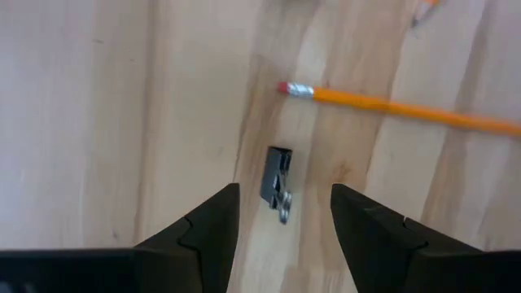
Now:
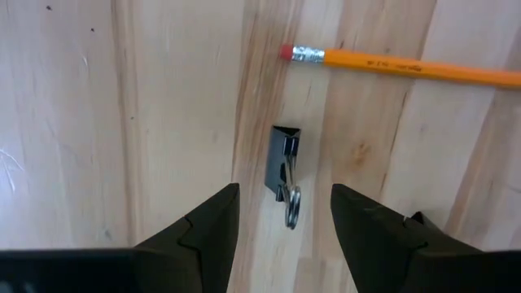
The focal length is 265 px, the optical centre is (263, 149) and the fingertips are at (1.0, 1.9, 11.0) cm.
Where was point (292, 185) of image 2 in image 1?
[285, 190]
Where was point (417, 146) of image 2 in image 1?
[388, 170]
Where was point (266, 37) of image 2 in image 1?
[268, 75]
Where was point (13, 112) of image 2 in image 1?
[51, 124]
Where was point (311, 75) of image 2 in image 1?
[302, 107]
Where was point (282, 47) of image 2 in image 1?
[280, 84]
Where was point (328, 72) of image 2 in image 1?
[316, 106]
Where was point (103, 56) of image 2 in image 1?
[137, 82]
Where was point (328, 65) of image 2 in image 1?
[317, 100]
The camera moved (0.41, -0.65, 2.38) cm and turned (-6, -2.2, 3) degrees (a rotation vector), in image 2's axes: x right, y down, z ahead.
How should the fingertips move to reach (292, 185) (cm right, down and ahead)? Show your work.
Same point in image 1: (285, 190)
Lens distortion: small, but the shift is too small to rely on once the turn is undone
Depth: about 11.8 cm
Right of the camera = (x - centre x) * depth / focal length = (292 - 263) * 11.8 / 265 = 1.3 cm
Down from the camera = (y - centre y) * depth / focal length = (185 - 149) * 11.8 / 265 = 1.6 cm
Offset = (right, down, depth) - fingertips = (1.3, 1.6, 11.8) - (1.0, 1.9, 11.0) = (0.3, -0.3, 0.8) cm
Is that point where the fingertips would close? maybe
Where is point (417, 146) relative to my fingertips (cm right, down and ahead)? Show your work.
Same point in image 1: (388, 170)
Lens distortion: small
With the camera's turn undone = (388, 170) rotated by (6, 2.2, -3) degrees = (401, 135)
Disparity in x = 401 - 417 = -16 px
Pixels from centre = 401 - 263 = 138 px
Depth = (focal length * move right - pixels from centre * move ahead) / disparity = (265 * 0.41 - 138 * 2.38) / (-16) = (108.65 - 328.44) / (-16) = -219.79 / (-16) = 13.7 cm
Right of the camera = (x - centre x) * depth / focal length = (417 - 263) * 13.7 / 265 = 8.0 cm
Down from the camera = (y - centre y) * depth / focal length = (146 - 149) * 13.7 / 265 = -0.2 cm
Offset = (right, down, depth) - fingertips = (8.0, -0.2, 13.7) - (1.0, 1.9, 11.0) = (7.0, -2.1, 2.7) cm
Is that point where the fingertips would close? no
